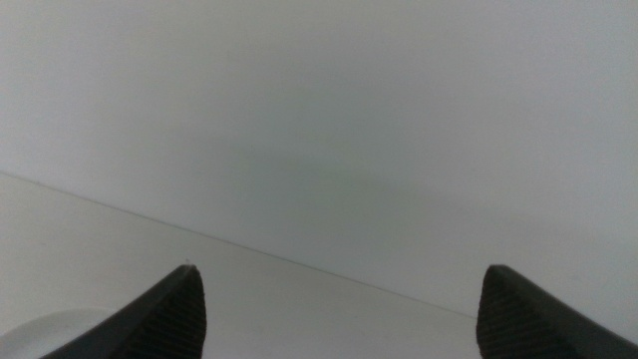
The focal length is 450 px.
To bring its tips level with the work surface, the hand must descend 35.9 centimetres.
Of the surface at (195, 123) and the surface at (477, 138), the surface at (477, 138) is higher.
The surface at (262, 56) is 29.4 centimetres above the work surface.
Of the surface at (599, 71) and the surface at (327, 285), the surface at (327, 285) is lower.
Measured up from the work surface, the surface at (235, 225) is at 3.5 centimetres.
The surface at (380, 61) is 32.0 centimetres above the work surface.
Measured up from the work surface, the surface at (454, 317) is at 0.0 centimetres.
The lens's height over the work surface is 44.4 centimetres.
